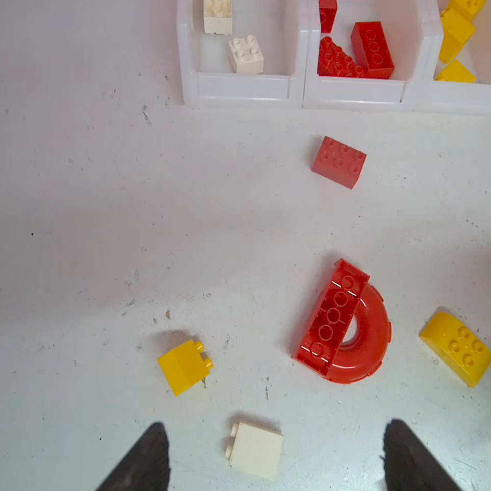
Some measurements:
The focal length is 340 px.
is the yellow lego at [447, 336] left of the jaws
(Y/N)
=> N
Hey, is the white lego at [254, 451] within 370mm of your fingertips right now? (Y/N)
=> Y
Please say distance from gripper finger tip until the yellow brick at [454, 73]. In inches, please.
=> My estimate: 16.5in.
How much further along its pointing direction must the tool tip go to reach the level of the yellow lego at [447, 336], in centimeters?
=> Roughly 18.5cm.
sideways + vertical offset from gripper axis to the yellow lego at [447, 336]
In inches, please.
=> You'd move 6.4in to the right and 4.7in down.
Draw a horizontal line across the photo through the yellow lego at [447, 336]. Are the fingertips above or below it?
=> In the photo, the fingertips are below the yellow lego at [447, 336].
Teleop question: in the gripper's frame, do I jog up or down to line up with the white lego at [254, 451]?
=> You'd move down.
